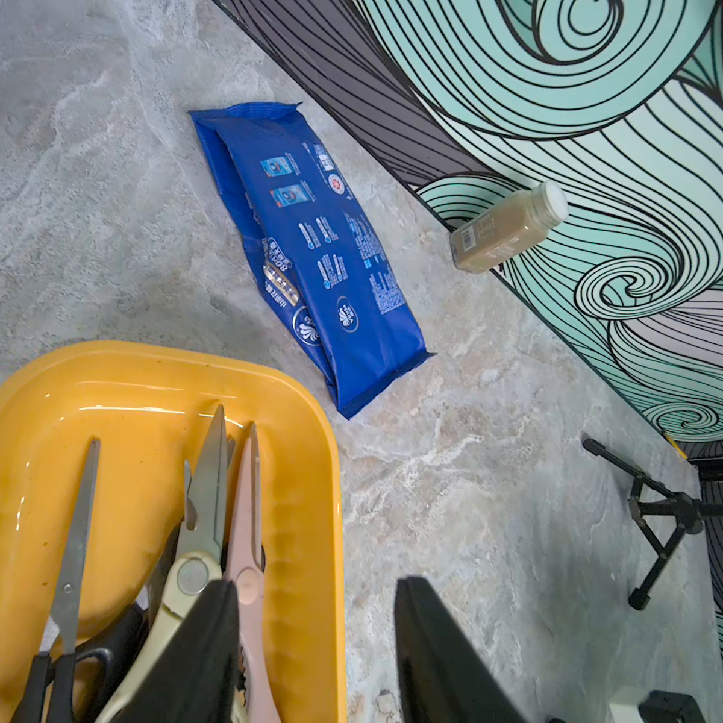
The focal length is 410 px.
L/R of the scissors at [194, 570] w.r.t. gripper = left
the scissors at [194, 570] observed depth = 20 cm
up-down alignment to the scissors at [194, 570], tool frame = down by 9 cm
